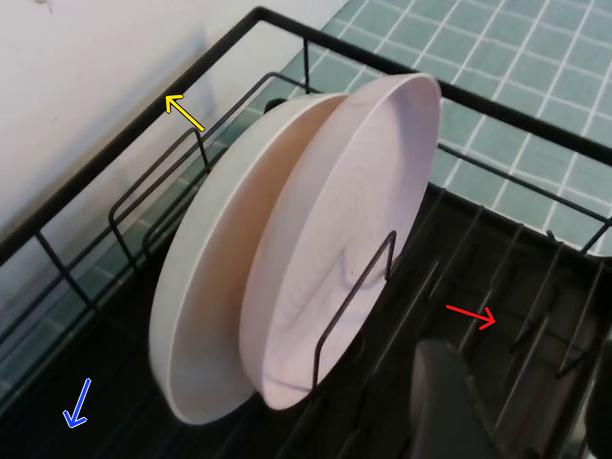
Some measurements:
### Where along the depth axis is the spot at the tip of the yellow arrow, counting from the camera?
Somewhere near 35.5 cm.

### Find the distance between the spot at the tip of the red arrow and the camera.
Its depth is about 41.1 cm.

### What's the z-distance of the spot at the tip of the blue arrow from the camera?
The depth is 37.6 cm.

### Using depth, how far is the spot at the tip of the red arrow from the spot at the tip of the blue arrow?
That's roughly 29.1 cm.

